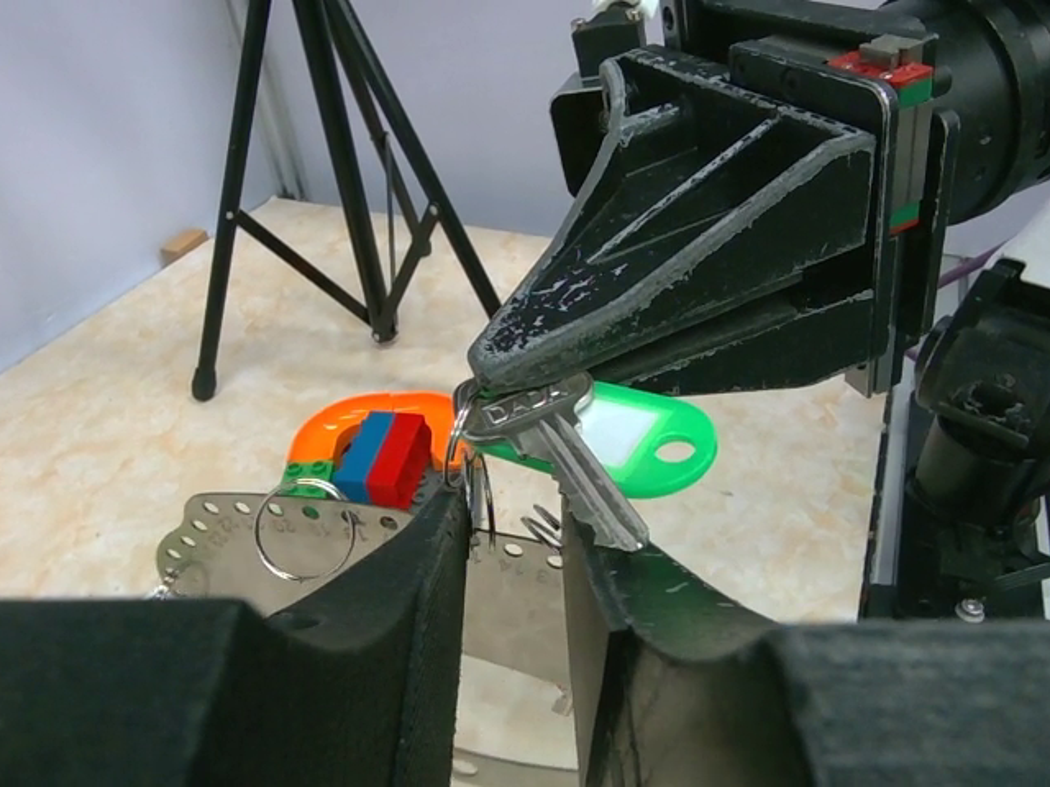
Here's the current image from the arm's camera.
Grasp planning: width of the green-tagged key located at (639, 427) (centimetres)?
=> 2.1
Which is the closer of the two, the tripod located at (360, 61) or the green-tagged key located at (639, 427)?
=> green-tagged key
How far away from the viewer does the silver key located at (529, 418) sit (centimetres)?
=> 11.9
